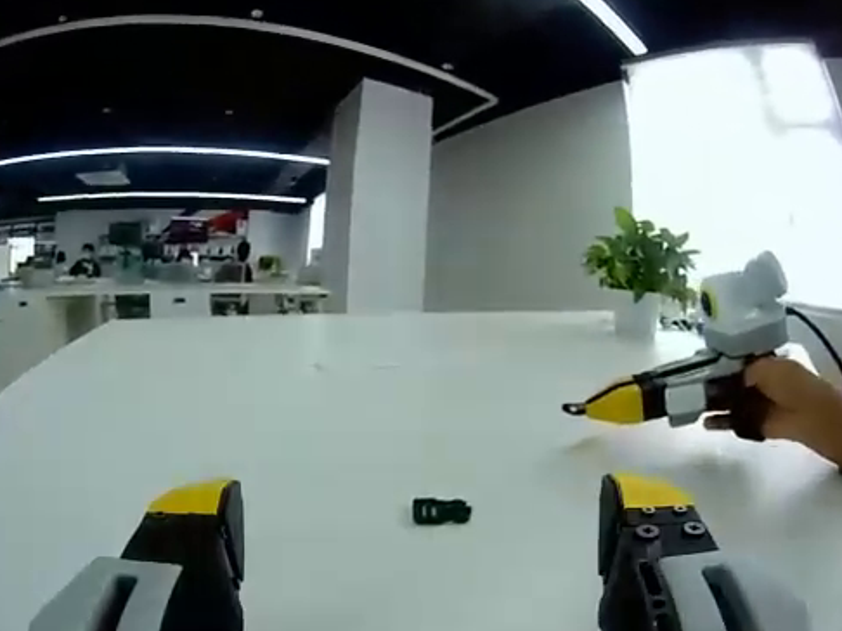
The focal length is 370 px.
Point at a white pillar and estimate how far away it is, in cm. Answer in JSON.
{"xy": [380, 172], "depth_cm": 300.0}
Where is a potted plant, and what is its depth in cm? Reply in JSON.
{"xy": [645, 262], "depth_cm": 85.6}
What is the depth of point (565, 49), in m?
2.087
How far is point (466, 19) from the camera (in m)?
1.987
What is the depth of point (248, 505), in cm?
17.7
